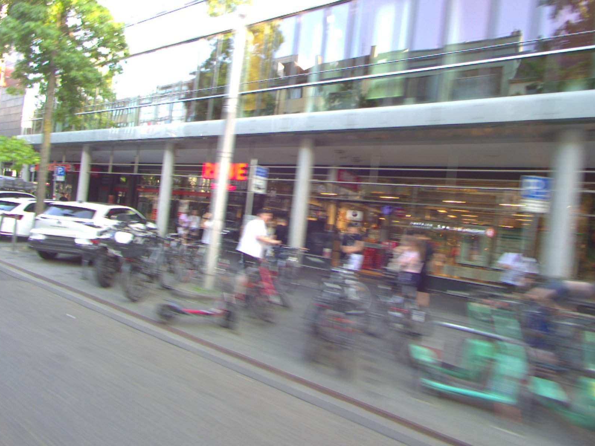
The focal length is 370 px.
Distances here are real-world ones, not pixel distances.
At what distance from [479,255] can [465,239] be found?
611 mm

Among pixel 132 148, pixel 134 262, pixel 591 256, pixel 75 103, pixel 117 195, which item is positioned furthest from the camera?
pixel 117 195

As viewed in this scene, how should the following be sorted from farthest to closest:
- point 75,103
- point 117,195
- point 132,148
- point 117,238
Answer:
point 117,195 > point 132,148 > point 75,103 > point 117,238

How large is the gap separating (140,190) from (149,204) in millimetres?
1017

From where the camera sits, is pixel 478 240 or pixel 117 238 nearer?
pixel 117 238

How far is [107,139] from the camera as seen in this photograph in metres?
16.1

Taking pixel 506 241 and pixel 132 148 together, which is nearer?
pixel 506 241

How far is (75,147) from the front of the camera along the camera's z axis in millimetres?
18678

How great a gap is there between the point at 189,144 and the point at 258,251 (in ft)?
26.1

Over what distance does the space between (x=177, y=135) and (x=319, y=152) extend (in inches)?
212

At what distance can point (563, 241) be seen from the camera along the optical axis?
23.2ft

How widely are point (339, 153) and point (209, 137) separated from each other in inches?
175

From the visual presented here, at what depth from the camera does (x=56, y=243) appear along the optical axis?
9105 millimetres

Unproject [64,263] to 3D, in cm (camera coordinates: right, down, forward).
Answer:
(-603, 102, 972)

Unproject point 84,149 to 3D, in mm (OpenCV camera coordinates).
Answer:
(-10170, -3398, 18140)

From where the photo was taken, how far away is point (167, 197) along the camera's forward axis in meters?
14.5

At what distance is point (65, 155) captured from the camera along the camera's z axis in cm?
2129

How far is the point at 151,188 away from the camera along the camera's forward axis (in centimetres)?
2136

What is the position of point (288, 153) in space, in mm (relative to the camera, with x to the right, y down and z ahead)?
(-306, -2277, 12577)

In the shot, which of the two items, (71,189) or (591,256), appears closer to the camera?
(591,256)

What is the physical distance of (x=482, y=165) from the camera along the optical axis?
34.6 feet

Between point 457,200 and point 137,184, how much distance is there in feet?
54.7

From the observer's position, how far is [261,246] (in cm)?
747
